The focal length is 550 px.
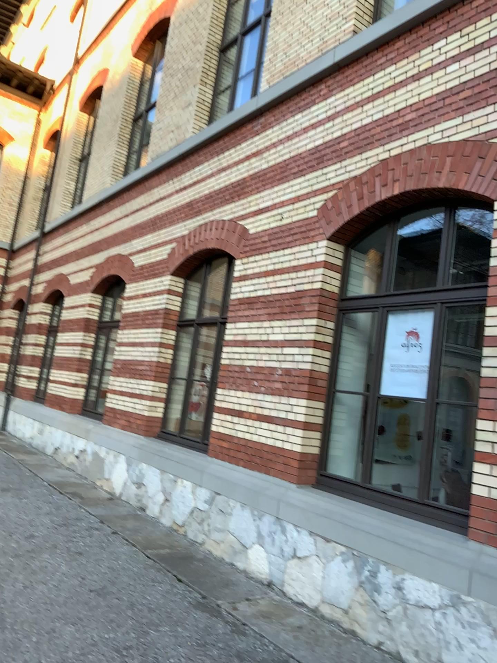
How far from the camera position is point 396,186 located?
15.3 ft

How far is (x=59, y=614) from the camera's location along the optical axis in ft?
12.1

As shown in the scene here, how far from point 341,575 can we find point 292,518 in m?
0.70

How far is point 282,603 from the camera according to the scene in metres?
4.29

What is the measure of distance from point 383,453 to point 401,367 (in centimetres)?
75

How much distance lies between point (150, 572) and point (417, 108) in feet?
14.9

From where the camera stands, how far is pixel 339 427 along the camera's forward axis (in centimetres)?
496

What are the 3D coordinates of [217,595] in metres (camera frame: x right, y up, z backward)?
(-0.24, -2.14, -4.32)

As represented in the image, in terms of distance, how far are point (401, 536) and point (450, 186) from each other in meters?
2.63

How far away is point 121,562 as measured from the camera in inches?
191

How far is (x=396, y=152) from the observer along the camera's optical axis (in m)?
4.73

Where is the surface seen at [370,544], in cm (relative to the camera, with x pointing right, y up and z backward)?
(90, -162, -405)

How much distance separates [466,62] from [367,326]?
2.24 meters

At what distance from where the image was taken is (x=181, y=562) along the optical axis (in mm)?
4984

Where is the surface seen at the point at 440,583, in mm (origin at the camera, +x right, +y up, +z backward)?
(1248, -1674, -3557)

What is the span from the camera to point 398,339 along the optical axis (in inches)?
186

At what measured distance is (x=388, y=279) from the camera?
493 centimetres
